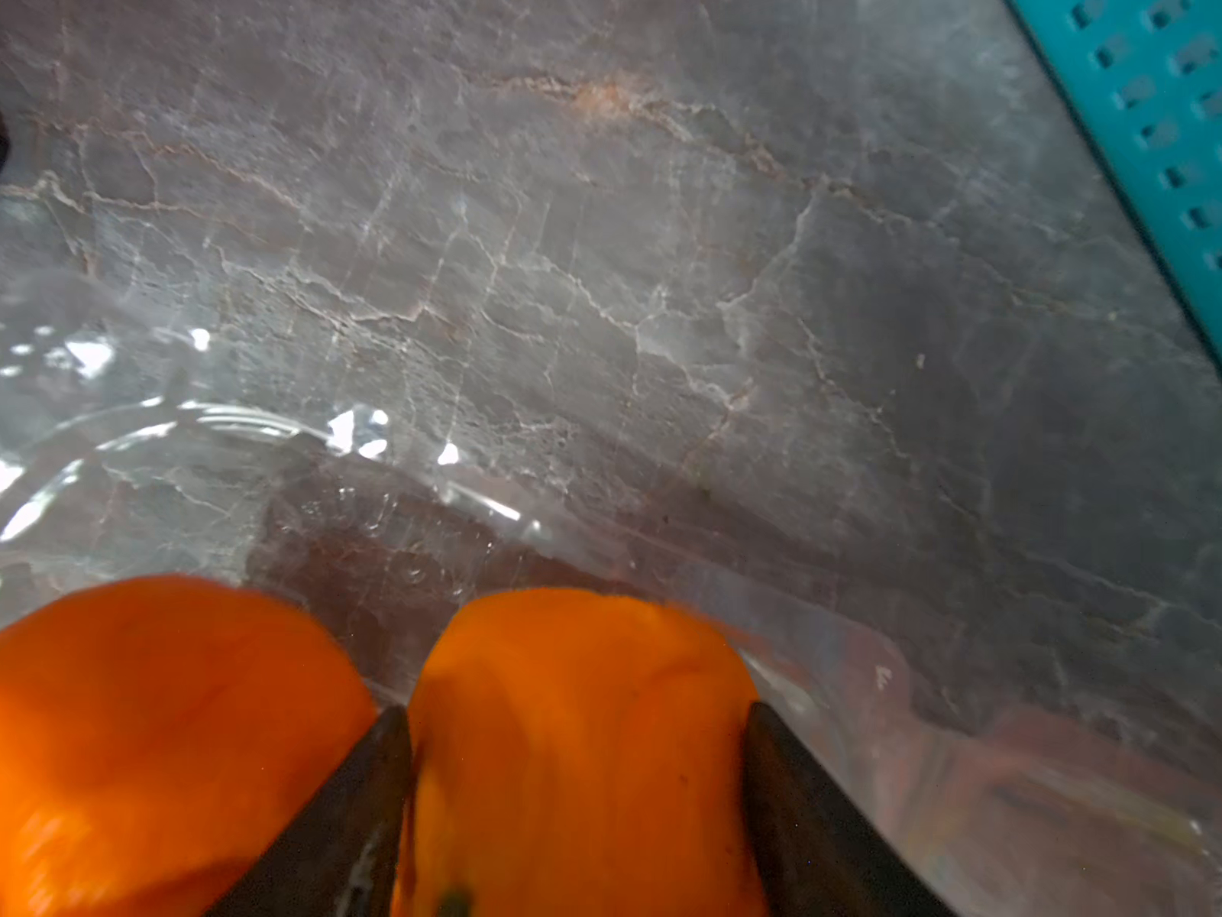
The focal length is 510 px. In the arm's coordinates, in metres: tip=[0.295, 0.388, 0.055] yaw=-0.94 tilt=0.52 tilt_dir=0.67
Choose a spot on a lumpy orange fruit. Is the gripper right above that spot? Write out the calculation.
Lumpy orange fruit: at (601, 704)
Spot straight below the gripper: (572, 743)
Offset right in the image ≈ 0.005 m
Offset up in the image ≈ 0.012 m
Image right, in the arm's axes = (cos(yaw), sin(yaw)) = (cos(-0.94), sin(-0.94)) = (0.590, -0.808)
Image up, in the arm's axes = (-sin(yaw), cos(yaw)) = (0.808, 0.590)
Move = offset right * image right + offset up * image up = 0.005 * (0.590, -0.808) + 0.012 * (0.808, 0.590) = (0.013, 0.003) m
Target = tip + move = (0.295, 0.388) + (0.013, 0.003) = (0.308, 0.391) m
Length of the move = sqrt(0.013^2 + 0.003^2) = 0.013 m
Lined up (within 0.02 m)? 0.013 < 0.02, so yes
